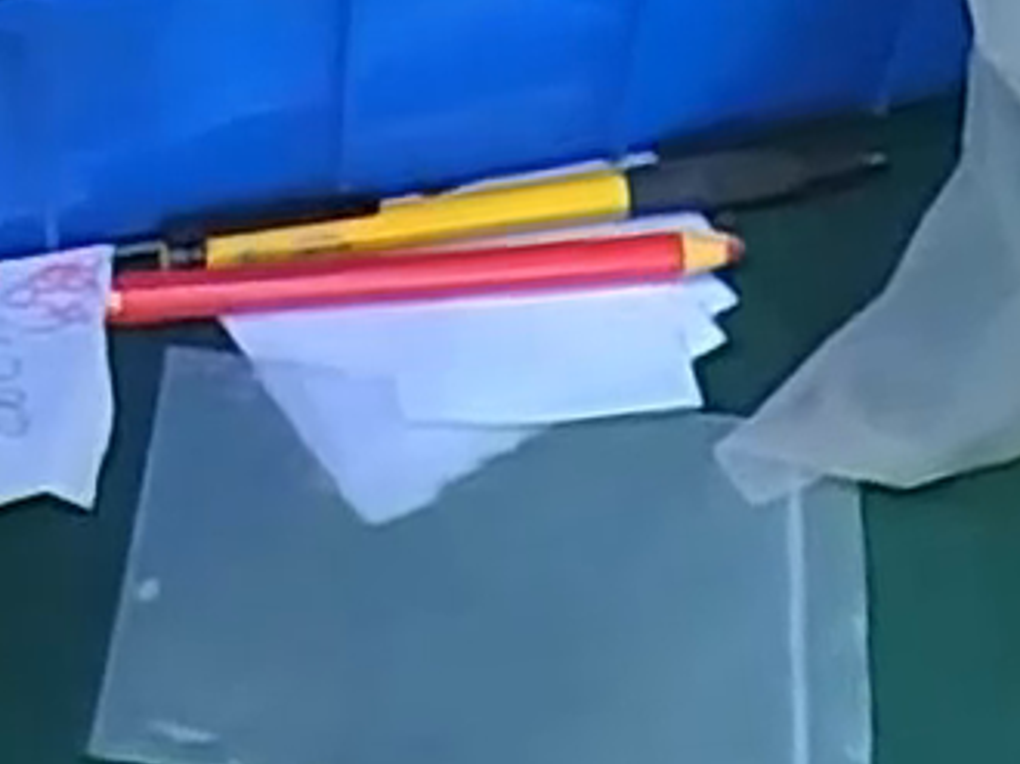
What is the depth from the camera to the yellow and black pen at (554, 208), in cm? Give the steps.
Edge pixels: (133, 251), (880, 165)
True span across the line of sight ≈ 14.2 cm
Span in pixels = √((880 − 133)² + (251 − 165)²) = 752 px
Focal length ≈ 2140 px
Depth = focal length × true span / span in pixels = 2140 × 14.2 / 752 = 40.4 cm
